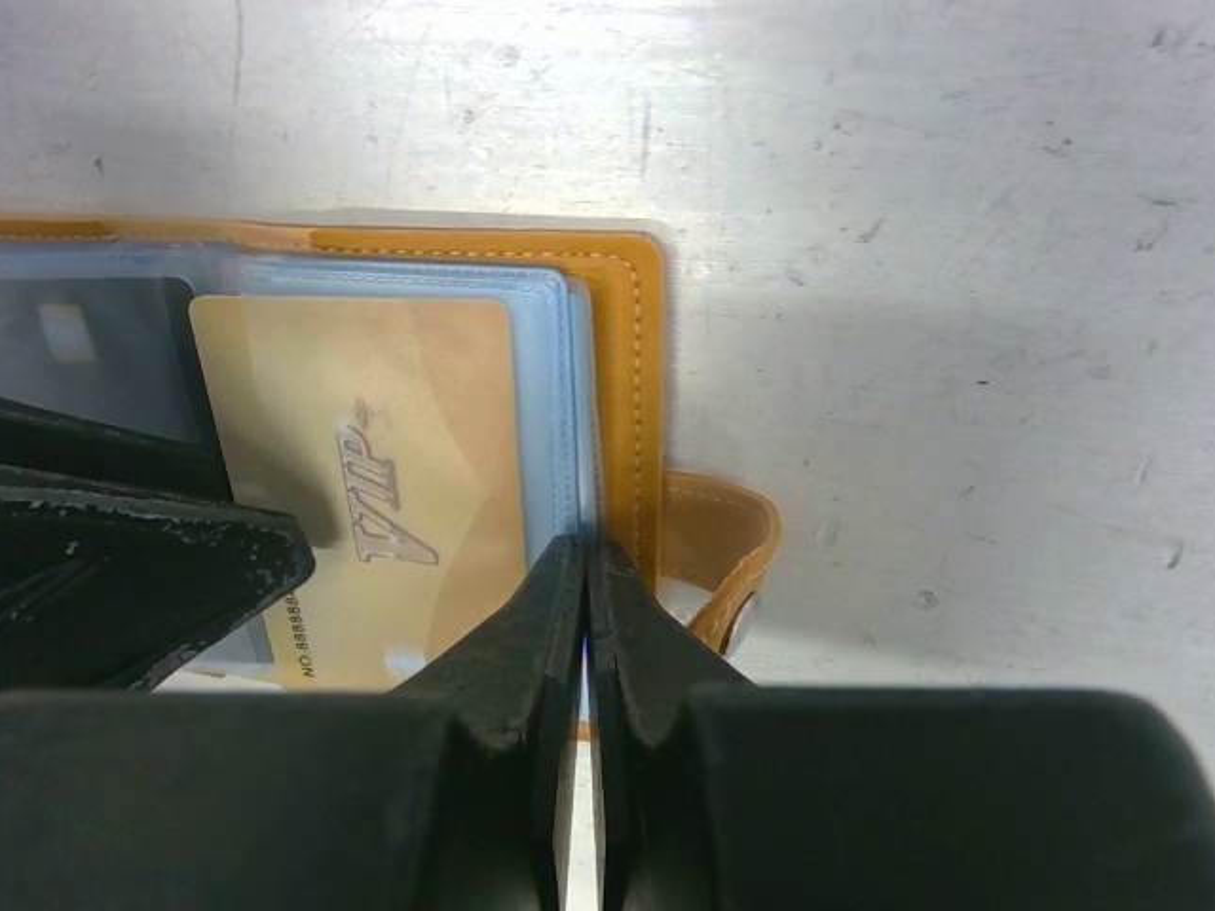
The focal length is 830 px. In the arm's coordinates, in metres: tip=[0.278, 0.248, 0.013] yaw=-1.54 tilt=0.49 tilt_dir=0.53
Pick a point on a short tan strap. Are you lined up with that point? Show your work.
Short tan strap: pixel (720, 517)
Where the gripper would land: (591, 537)
Error right in the picture ≈ 0.024 m
Error up in the picture ≈ 0.009 m
Picture right, in the arm's axes = (cos(yaw), sin(yaw)) = (cos(-1.54), sin(-1.54)) = (0.031, -1.000)
Picture up, in the arm's axes = (-sin(yaw), cos(yaw)) = (1.000, 0.031)
Move = error right × picture right + error up × picture up = 0.024 × (0.031, -1.000) + 0.009 × (1.000, 0.031) = (0.010, -0.024) m
Target = tip + move = (0.278, 0.248) + (0.010, -0.024) = (0.288, 0.224) m
Distance to move = √(0.010² + (-0.024)²) = 0.026 m
Lined up (within 0.02 m)? 0.026 ≥ 0.02, so no
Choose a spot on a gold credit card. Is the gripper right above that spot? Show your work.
Gold credit card: pixel (361, 388)
Where the gripper would land: (591, 537)
Error right in the picture ≈ -0.038 m
Error up in the picture ≈ 0.030 m
Picture right, in the arm's axes = (cos(yaw), sin(yaw)) = (cos(-1.54), sin(-1.54)) = (0.031, -1.000)
Picture up, in the arm's axes = (-sin(yaw), cos(yaw)) = (1.000, 0.031)
Move = error right × picture right + error up × picture up = -0.038 × (0.031, -1.000) + 0.030 × (1.000, 0.031) = (0.029, 0.039) m
Target = tip + move = (0.278, 0.248) + (0.029, 0.039) = (0.307, 0.287) m
Distance to move = √(0.029² + 0.039²) = 0.049 m
Lined up (within 0.02 m)? 0.049 ≥ 0.02, so no
